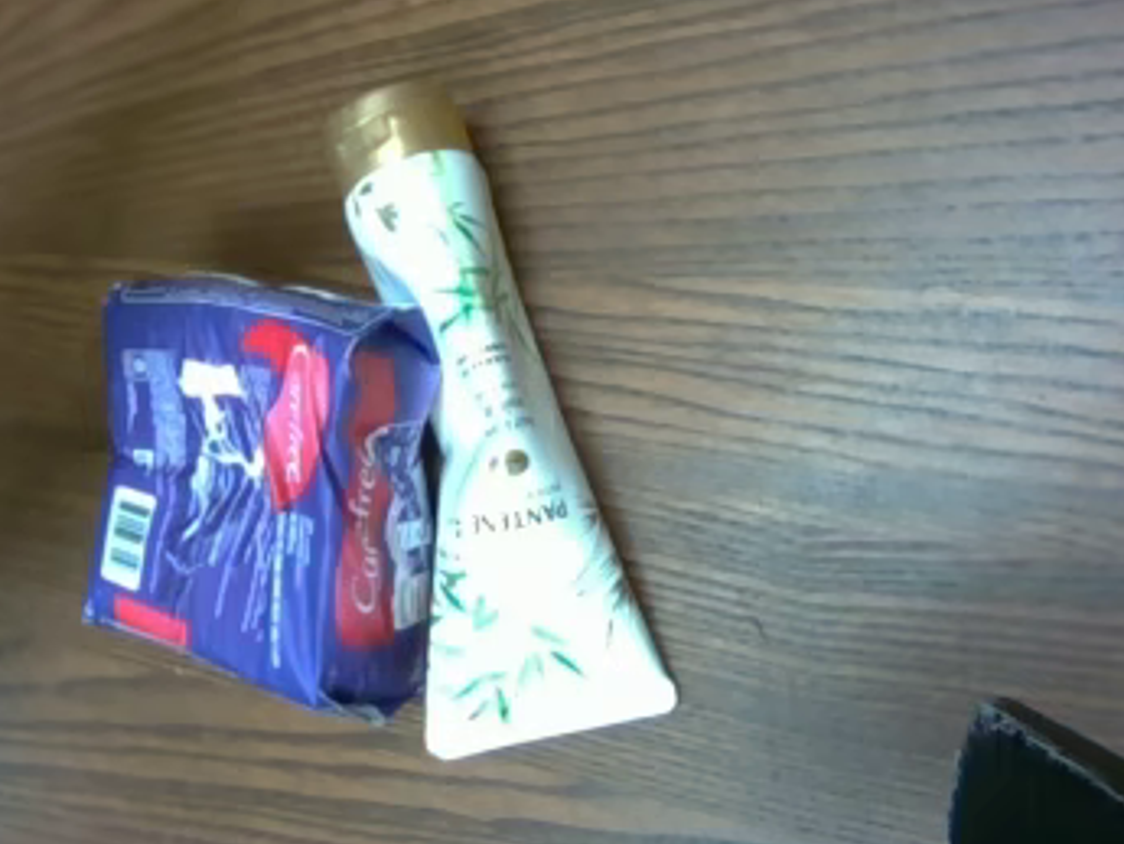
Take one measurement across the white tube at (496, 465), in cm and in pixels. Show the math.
Actual size ~ 21.0 cm
Edge pixels: (414, 85), (555, 735)
Size in pixels = sqrt((555 - 414)**2 + (735 - 85)**2) = 665 px
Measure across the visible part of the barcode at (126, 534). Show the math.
Actual size ~ 3.3 cm
Edge pixels: (117, 583), (135, 491)
Size in pixels = sqrt((135 - 117)**2 + (583 - 491)**2) = 94 px
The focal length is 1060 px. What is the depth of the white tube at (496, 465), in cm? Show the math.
Distance = focal length * actual size / size in pixels = 1060 * 21.0 / 665 = 33.5 cm
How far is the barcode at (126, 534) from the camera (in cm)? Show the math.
Distance = focal length * actual size / size in pixels = 1060 * 3.3 / 94 = 37.2 cm
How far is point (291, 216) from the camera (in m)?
0.411
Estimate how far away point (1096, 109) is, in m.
0.293
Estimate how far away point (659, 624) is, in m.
0.333
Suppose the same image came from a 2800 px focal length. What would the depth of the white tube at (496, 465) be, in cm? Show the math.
Distance = focal length * actual size / size in pixels = 2800 * 21.0 / 665 = 88.4 cm
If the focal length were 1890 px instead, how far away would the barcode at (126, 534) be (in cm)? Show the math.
Distance = focal length * actual size / size in pixels = 1890 * 3.3 / 94 = 66.4 cm
